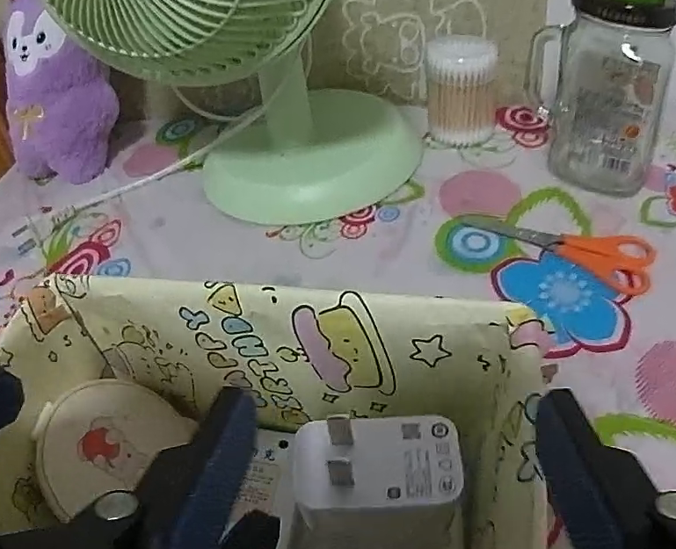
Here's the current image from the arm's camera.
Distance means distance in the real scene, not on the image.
Distance from the point at (254, 421) to the point at (231, 104)? A rough figure will do. Don't use digits. Four hundred forty-four millimetres.
Camera-to-point at (657, 519) range? A rough figure will do. Don't use digits. Sixty-six millimetres.
What is the depth value of the point at (484, 405)? A rough figure will do. Don't use digits. One hundred eighty-four millimetres.
Which has the lower depth value, the point at (231, 104) or the point at (402, 506)? The point at (402, 506).
The point at (323, 32) closer than 800 millimetres to the lens? Write 1 for yes and 0 for no. 1
Tell me the distance from the viewpoint to the point at (254, 421). A rough figure will do. Don't use digits. One hundred seventeen millimetres.
